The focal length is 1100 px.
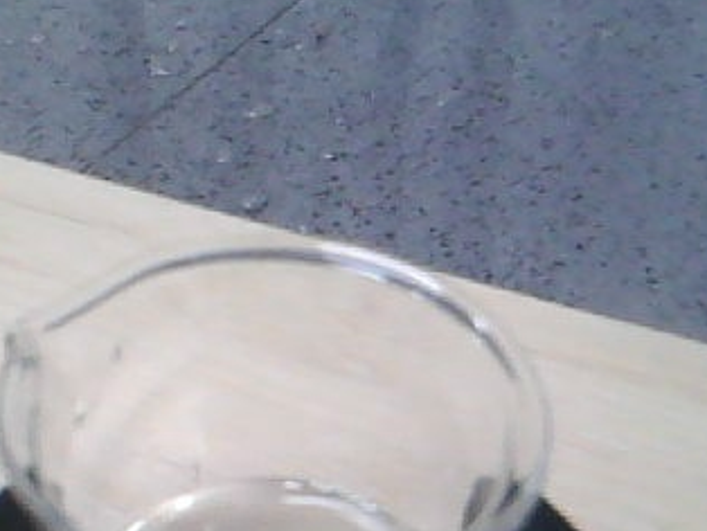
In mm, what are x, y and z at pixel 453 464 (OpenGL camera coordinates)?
(11, -22, -121)

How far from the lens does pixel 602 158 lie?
11.30 inches

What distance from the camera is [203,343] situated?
0.119 metres

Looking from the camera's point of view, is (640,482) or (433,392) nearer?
(433,392)

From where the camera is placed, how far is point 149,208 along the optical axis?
23.2 centimetres

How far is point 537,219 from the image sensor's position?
0.863 feet

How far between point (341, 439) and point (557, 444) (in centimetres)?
6.0

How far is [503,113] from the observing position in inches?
12.09

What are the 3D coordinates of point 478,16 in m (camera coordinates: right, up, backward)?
(0.040, 0.081, -0.362)

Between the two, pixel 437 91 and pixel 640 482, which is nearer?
pixel 640 482

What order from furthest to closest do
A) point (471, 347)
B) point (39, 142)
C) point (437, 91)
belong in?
point (437, 91)
point (39, 142)
point (471, 347)

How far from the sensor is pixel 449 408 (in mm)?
120

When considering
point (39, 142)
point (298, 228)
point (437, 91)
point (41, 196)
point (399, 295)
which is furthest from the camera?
point (437, 91)

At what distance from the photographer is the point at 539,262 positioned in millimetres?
248

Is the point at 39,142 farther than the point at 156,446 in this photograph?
Yes

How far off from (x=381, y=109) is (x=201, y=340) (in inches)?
7.82

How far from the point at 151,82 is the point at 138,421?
0.214 m

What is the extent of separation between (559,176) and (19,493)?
206 millimetres

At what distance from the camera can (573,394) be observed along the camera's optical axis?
7.38 inches

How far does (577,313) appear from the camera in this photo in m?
0.206

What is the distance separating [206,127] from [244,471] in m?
0.180

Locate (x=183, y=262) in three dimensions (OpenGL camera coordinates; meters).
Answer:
(-0.017, 0.000, -0.112)

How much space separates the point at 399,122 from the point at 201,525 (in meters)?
0.186
